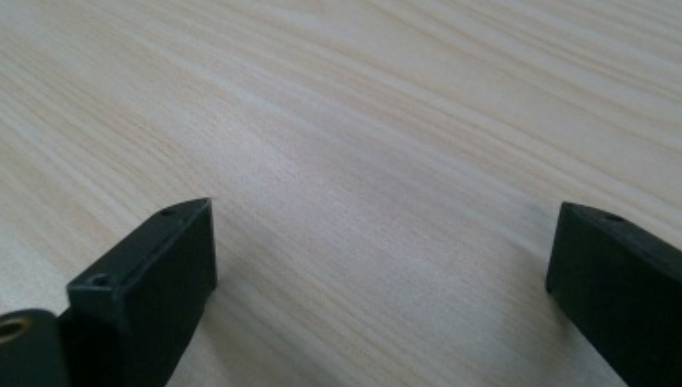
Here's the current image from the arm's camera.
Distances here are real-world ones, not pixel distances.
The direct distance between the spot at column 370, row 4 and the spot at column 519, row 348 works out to thirteen centimetres.
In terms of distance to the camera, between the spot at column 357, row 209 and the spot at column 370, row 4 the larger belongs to the spot at column 370, row 4.
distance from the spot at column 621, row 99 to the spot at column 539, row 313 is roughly eight centimetres
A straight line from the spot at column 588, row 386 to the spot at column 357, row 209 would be seven centimetres long.
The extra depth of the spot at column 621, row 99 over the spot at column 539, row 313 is three centimetres.
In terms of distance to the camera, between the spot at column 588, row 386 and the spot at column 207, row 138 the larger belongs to the spot at column 207, row 138.
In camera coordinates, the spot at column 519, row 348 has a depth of nine centimetres.
